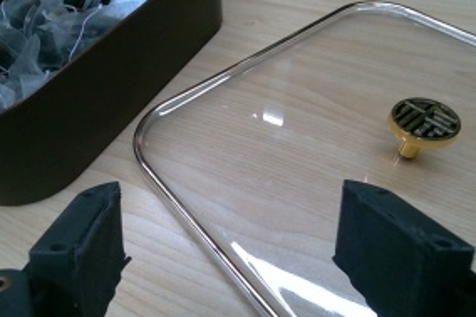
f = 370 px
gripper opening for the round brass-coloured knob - 1.3 inches.
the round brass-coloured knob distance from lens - 7.2 inches.
